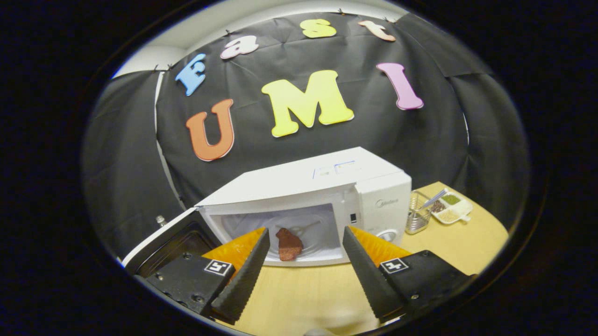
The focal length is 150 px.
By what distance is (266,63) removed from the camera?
52.4cm

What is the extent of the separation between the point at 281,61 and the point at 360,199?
752mm

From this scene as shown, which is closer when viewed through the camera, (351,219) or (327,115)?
(351,219)

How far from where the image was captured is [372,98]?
1.701ft

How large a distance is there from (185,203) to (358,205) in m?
1.050

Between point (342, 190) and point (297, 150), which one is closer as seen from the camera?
point (342, 190)

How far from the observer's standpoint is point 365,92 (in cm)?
52.0

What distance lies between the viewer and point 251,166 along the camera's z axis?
0.645 meters

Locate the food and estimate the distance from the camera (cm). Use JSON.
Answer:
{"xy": [288, 244], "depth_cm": 33.1}

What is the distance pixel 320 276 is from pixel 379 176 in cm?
26.8

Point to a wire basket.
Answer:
(416, 215)

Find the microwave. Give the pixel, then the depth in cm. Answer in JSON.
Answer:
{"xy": [327, 179], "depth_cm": 22.8}

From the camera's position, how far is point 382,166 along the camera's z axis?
0.743ft

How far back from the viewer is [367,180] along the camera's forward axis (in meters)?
0.186

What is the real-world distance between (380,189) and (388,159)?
507 millimetres

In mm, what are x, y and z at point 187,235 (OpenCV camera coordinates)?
(-205, 132, 187)

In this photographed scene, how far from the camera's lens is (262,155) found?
2.058 ft

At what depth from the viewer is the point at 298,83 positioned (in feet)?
1.815

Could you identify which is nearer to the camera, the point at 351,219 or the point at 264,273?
the point at 351,219

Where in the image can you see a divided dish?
(451, 207)

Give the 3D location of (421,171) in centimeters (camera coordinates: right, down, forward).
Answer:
(58.6, 0.1, 55.0)
